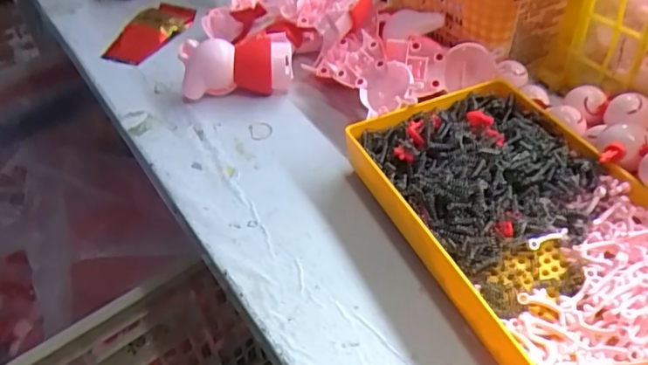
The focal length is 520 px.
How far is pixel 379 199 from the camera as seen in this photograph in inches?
14.93

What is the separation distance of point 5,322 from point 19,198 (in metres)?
0.582

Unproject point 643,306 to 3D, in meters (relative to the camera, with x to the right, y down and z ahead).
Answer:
(0.177, 0.068, 0.290)

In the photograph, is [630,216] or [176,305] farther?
[176,305]

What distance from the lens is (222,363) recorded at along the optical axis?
106.1 centimetres

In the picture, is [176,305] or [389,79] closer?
[389,79]

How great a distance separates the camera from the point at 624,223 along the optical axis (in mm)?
332

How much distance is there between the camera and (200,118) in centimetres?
49.2

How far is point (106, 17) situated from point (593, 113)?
576mm

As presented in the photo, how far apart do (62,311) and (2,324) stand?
529 mm

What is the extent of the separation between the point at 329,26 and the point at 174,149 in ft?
0.653

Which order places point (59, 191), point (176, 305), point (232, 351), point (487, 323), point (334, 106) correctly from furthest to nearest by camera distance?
point (232, 351)
point (176, 305)
point (59, 191)
point (334, 106)
point (487, 323)

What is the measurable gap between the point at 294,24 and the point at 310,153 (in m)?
0.175

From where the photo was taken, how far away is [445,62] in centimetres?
46.3

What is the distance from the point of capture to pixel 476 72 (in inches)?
18.62

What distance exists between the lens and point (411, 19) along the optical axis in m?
0.520

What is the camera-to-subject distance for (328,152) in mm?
449

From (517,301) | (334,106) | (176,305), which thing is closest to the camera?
(517,301)

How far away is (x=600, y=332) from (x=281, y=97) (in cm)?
34.1

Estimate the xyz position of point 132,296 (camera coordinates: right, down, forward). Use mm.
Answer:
(-281, 167, 768)

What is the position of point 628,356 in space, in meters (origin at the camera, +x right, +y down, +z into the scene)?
(0.158, 0.091, 0.272)

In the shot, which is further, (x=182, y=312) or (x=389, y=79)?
(x=182, y=312)

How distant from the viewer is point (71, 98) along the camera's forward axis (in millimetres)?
1399
